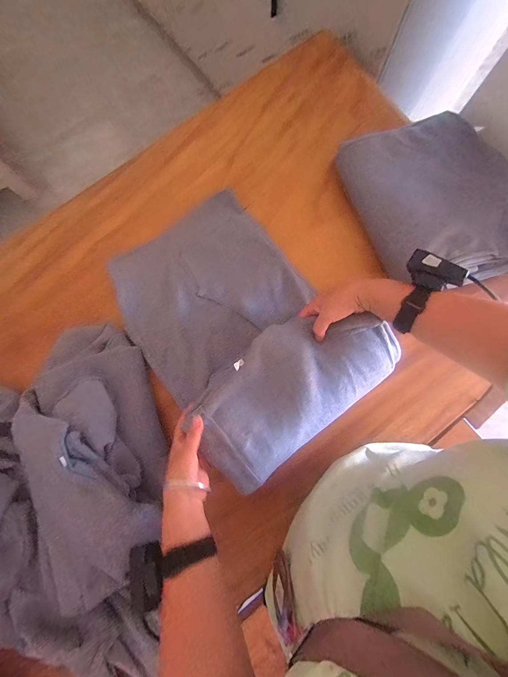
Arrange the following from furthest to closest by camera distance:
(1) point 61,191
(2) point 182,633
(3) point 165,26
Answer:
(1) point 61,191 > (3) point 165,26 > (2) point 182,633

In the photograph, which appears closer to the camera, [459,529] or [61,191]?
[459,529]

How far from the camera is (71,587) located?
1.356 ft

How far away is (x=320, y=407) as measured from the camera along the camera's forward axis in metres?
0.438

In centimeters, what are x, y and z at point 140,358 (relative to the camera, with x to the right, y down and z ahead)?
(-19.6, 3.5, 50.7)

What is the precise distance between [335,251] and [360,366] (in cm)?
24.1

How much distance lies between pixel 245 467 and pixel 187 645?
184 millimetres

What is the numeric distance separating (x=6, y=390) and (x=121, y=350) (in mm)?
221

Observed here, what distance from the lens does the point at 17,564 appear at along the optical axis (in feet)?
1.349

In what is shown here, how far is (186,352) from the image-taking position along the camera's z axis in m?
0.519

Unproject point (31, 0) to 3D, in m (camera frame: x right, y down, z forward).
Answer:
(-0.904, -1.375, 1.190)

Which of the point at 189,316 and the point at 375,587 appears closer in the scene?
the point at 375,587

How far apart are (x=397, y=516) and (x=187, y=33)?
1.505m

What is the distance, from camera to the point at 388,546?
250mm

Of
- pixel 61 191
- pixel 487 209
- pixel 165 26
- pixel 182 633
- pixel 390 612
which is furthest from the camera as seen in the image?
pixel 61 191

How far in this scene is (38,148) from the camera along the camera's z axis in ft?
4.153

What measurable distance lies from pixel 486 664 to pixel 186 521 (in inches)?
11.37

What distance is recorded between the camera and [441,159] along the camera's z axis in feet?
1.629

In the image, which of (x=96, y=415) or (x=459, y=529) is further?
(x=96, y=415)

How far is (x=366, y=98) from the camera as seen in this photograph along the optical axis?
56.9cm

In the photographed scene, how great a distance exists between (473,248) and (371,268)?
161 mm

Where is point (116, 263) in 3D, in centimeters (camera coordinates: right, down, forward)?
(-25.5, -13.8, 54.2)

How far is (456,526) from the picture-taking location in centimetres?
22.7
